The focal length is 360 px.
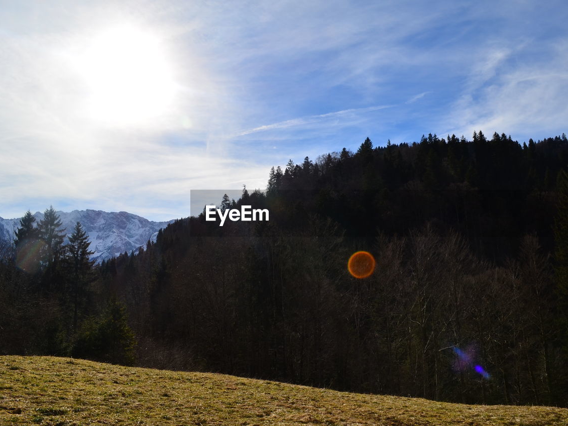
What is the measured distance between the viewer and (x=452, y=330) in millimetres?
28484

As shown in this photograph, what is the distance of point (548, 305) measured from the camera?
81.1ft

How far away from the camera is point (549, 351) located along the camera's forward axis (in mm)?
26278

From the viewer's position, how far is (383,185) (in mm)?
70094

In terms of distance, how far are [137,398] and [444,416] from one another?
9425mm

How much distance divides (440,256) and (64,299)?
42.9m

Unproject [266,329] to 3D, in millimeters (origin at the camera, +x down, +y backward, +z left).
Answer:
(11708, -36170, 1693)

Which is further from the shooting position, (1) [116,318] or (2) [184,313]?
(2) [184,313]

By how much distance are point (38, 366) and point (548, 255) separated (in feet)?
94.5

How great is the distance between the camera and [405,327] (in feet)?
94.2

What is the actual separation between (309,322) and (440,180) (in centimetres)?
4860

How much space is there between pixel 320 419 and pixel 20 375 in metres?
9.87

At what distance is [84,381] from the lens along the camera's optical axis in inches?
487

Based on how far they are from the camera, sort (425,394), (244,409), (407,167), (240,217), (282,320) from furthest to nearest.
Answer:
(407,167), (240,217), (282,320), (425,394), (244,409)

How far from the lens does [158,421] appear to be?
9.12 m

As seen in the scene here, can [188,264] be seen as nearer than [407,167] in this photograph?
Yes

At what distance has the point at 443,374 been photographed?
27.6 metres

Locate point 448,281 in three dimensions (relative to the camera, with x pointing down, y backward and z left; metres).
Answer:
(5.32, -28.07, -12.88)

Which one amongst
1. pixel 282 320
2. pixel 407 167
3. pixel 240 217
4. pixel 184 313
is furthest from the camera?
pixel 407 167

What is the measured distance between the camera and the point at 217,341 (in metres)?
37.2

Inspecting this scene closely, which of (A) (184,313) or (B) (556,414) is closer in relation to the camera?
(B) (556,414)

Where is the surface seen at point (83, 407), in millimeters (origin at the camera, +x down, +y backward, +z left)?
(5042, -9386, 5198)

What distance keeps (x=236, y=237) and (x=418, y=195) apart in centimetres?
3994
